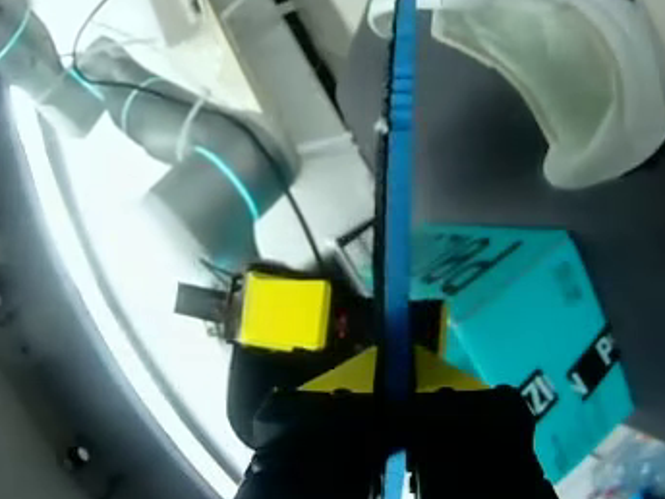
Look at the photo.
The spot at 236,62 appears at a camera distance of 8.1 feet.
Comparing the spot at 80,362 with the spot at 598,41, the object at greater depth is the spot at 80,362.
Measured from the camera, the spot at 318,171 is 10.2 feet away.
The spot at 318,132 lies at roughly 10.2 feet from the camera.
The depth offset of the spot at 209,443 relative to the spot at 99,420 is 1.6 feet.
